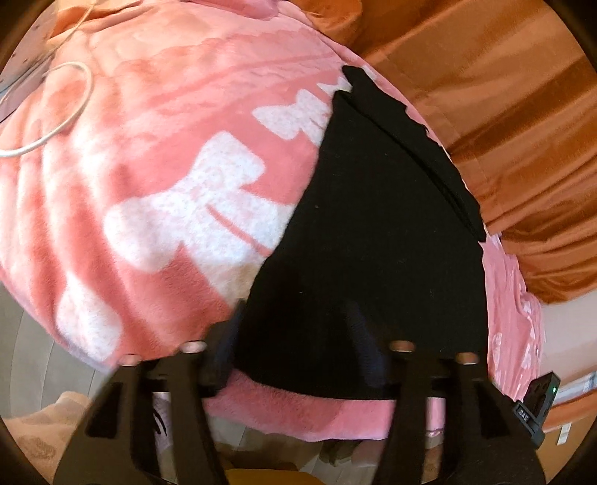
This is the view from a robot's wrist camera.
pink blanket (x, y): x=168, y=149
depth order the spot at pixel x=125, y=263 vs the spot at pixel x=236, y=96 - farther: The spot at pixel x=236, y=96
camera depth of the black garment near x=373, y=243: 164 millimetres
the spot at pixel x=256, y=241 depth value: 132 millimetres
